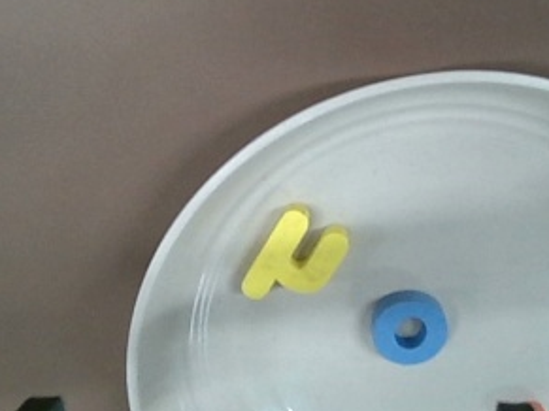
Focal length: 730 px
Input: How far into the scene is the spot at pixel (138, 327), counting from the camera?
Output: 8.8 inches
Input: Tell me if the spot at pixel (268, 330) is farther away than the spot at pixel (415, 4). Write 1 for yes and 0 for no.
Output: 1
Input: Quick one: depth of the spot at pixel (129, 138)?
Output: 9.1 inches
